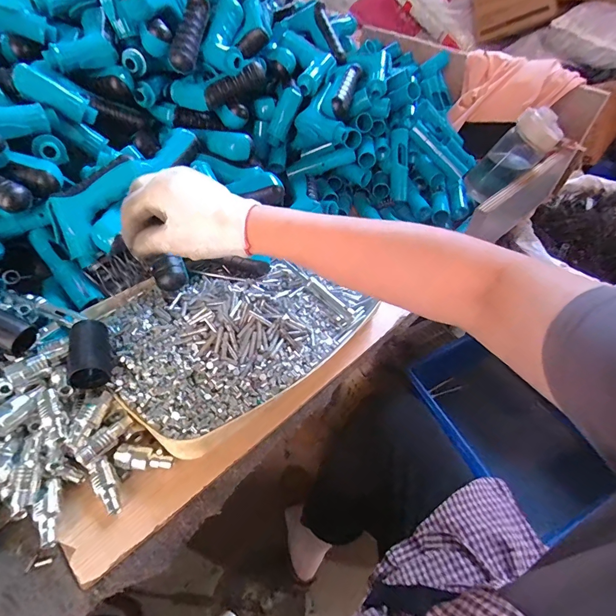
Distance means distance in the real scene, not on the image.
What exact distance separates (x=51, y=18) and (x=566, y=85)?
890mm

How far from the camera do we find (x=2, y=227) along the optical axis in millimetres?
429

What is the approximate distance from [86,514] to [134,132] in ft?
1.657

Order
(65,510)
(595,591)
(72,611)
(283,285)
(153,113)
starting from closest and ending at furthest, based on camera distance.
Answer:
(595,591) → (72,611) → (65,510) → (283,285) → (153,113)

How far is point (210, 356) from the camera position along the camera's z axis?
1.249 feet

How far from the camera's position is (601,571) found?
0.619ft

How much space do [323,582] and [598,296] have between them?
818 mm

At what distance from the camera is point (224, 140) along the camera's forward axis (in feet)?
1.812

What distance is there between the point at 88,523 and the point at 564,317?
40.7cm

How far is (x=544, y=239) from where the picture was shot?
2.581 ft

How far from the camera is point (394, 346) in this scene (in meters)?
0.918

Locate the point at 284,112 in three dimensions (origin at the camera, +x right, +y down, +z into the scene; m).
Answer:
(-0.036, -0.310, 0.595)

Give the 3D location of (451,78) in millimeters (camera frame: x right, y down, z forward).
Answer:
(330, -529, 866)

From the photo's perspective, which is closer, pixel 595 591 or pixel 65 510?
pixel 595 591

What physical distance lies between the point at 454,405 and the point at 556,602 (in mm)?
607

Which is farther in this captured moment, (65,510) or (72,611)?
(65,510)

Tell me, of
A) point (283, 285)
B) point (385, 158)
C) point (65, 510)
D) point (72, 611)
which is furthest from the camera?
point (385, 158)

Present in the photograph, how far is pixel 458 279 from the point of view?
0.296 meters

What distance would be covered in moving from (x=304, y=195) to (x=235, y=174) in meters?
0.104

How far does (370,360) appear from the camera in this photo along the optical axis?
84.9cm

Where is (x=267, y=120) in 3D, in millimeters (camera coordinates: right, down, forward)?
(-66, -306, 614)

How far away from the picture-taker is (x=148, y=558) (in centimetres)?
31.9

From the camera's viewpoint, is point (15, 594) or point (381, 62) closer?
point (15, 594)
